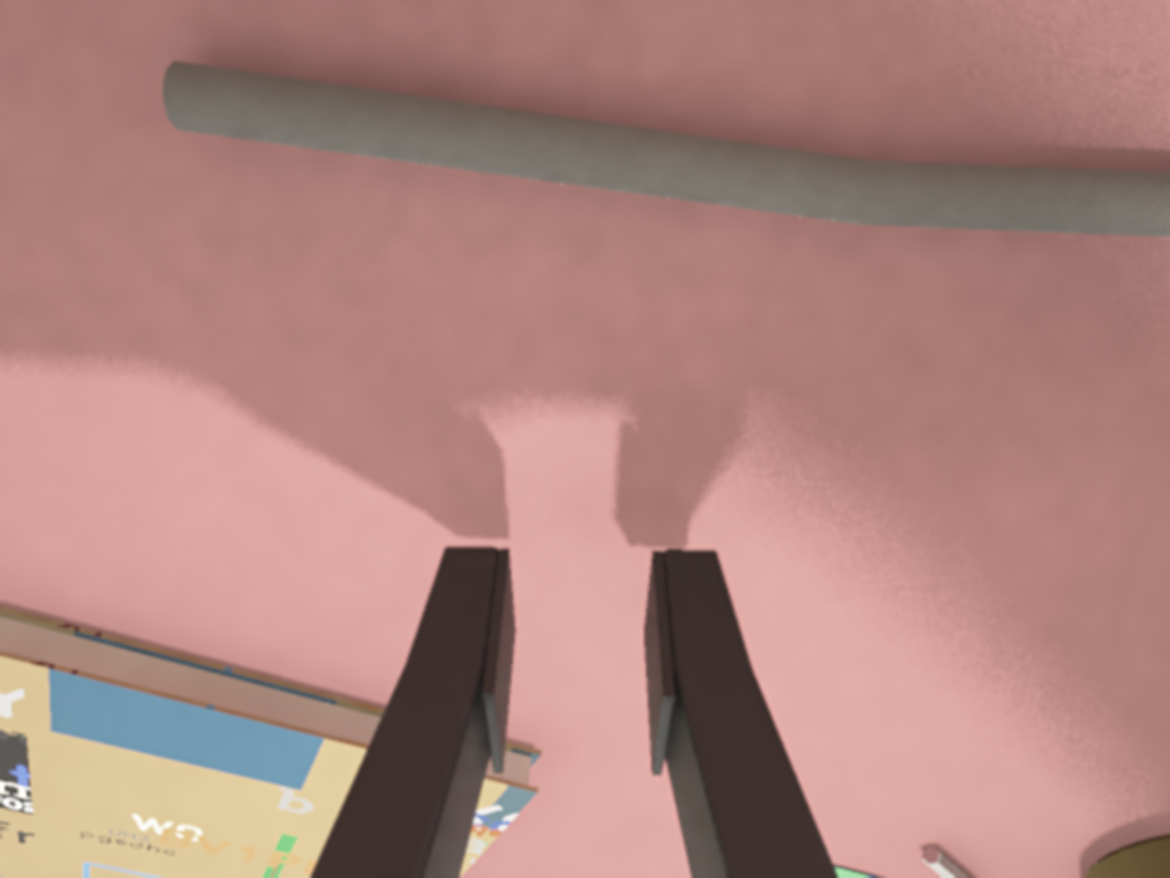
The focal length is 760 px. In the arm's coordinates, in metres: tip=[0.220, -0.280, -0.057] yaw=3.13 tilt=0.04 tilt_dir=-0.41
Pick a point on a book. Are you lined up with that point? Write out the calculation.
Book: at (180, 763)
Spot straight below the gripper: (585, 520)
Gap right in the picture ≈ -0.081 m
Gap up in the picture ≈ -0.068 m
Picture right, in the arm's axes = (cos(yaw), sin(yaw)) = (cos(3.13), sin(3.13)) = (-1.000, 0.012)
Picture up, in the arm's axes = (-sin(yaw), cos(yaw)) = (-0.012, -1.000)
Move = gap right × picture right + gap up × picture up = -0.081 × (-1.000, 0.012) + (-0.068) × (-0.012, -1.000) = (0.082, 0.067) m
Target = tip + move = (0.220, -0.280) + (0.082, 0.067) = (0.302, -0.213) m
Length of the move = √(0.082² + 0.067²) = 0.106 m
Lined up (within 0.02 m)? 0.106 ≥ 0.02, so no
